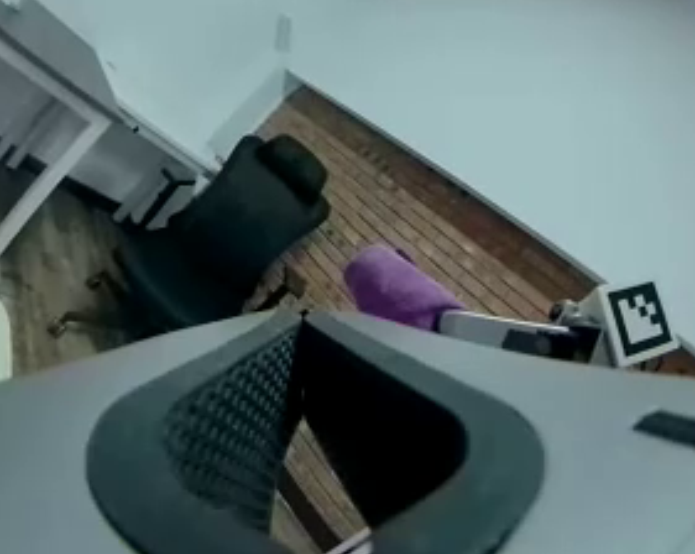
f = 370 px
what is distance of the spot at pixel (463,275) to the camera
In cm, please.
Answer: 152.7 centimeters
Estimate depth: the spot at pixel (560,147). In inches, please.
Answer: 52.3 inches
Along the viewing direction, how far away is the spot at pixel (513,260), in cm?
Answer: 146.9 centimeters
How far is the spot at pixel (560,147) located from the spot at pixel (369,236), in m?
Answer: 0.869 meters
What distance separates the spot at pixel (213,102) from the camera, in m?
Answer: 1.878 meters
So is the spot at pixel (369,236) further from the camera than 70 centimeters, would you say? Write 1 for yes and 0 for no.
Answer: 1
